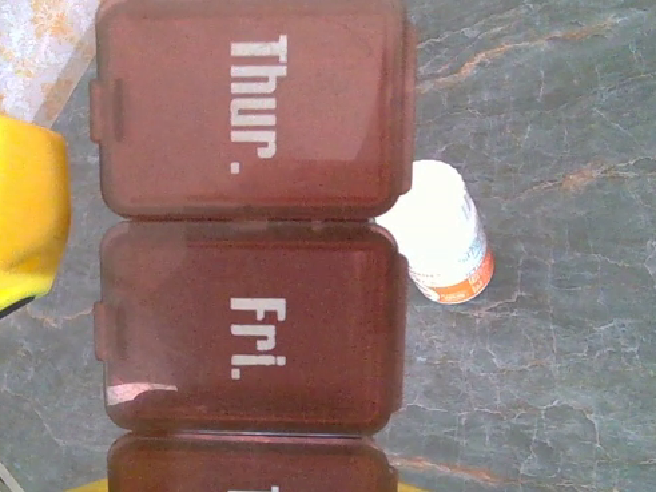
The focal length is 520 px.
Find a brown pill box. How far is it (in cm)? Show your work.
Pixel: (245, 104)
Edges: (91, 105), (412, 105)
Size in pixels = 412 - 91 = 321 px
True size ≈ 4.0 cm
Depth = focal length * true size / size in pixels = 520 * 4.0 / 321 = 6.5 cm
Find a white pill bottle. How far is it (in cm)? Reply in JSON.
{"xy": [434, 226], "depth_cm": 22.7}
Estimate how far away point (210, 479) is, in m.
0.070
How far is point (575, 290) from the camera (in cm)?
26.4
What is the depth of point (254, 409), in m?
0.069
